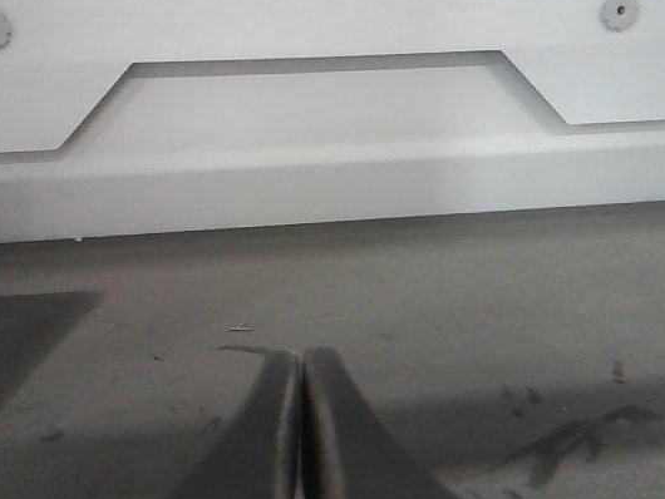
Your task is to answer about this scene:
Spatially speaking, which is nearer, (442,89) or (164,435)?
(164,435)

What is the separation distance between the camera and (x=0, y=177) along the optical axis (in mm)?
827

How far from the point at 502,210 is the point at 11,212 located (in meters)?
0.718

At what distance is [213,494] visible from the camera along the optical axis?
0.231 ft

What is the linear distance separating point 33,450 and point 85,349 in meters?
0.148

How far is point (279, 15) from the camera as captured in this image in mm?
807

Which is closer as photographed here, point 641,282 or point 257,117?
point 641,282

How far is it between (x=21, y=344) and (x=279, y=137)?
1.517ft

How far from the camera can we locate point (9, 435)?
1.286 ft

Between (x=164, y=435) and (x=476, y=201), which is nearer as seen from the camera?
(x=164, y=435)

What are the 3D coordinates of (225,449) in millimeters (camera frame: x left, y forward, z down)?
(14, 81, 26)

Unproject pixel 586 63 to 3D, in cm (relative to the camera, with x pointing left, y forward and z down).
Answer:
(-35.8, 89.4, -26.4)

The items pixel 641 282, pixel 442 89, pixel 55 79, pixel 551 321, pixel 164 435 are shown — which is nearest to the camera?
pixel 164 435

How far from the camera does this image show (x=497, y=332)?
0.538 m

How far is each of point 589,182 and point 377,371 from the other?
64.2 cm

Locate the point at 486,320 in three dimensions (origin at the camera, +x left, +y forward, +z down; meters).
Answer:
(-0.137, 0.566, 0.064)

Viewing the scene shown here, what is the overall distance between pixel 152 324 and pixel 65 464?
0.698 feet

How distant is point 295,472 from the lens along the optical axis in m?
0.084

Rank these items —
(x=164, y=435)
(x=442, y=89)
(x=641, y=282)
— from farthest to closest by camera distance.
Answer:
(x=442, y=89), (x=641, y=282), (x=164, y=435)

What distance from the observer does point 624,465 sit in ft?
1.192

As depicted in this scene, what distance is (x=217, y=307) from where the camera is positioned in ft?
1.986

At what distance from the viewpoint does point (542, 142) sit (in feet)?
3.070

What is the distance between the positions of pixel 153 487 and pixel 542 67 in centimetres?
77.5
